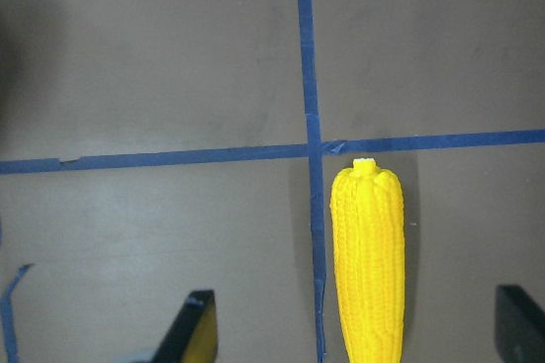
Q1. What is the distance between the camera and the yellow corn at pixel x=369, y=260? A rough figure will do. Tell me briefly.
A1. I'd say 32 cm.

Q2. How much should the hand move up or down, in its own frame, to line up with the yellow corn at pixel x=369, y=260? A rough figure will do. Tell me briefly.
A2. You'd move 5 cm down.

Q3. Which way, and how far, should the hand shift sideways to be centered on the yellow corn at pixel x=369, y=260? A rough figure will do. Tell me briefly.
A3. It comes to 2 cm right.

